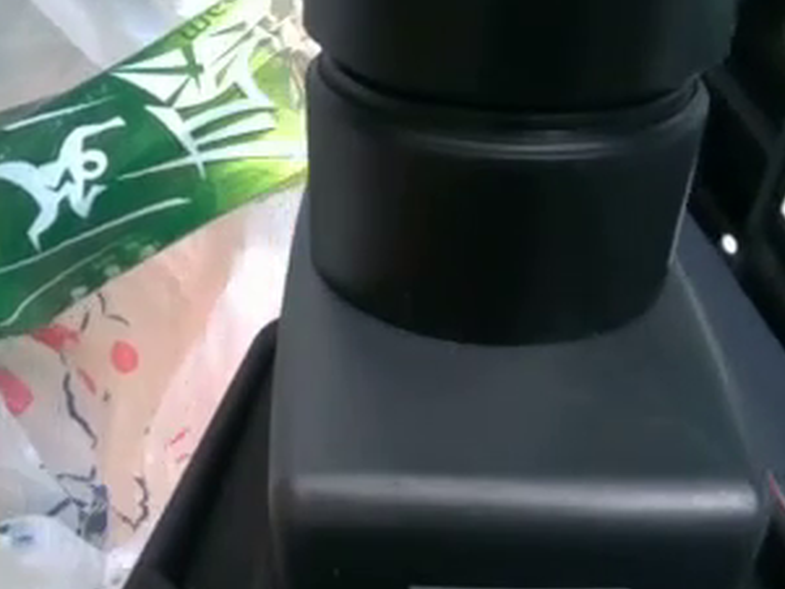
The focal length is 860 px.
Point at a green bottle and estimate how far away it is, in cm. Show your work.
Pixel: (56, 188)
Endpoints: (78, 90), (153, 253)
Size in the image = √((153 − 78)² + (253 − 90)²) = 179 px
Real size ≈ 5.6 cm
Depth = focal length × real size ÷ size in the image = 860 × 5.6 ÷ 179 = 26.9 cm
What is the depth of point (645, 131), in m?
0.06
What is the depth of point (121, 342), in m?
0.38
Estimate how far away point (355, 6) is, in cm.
6.1
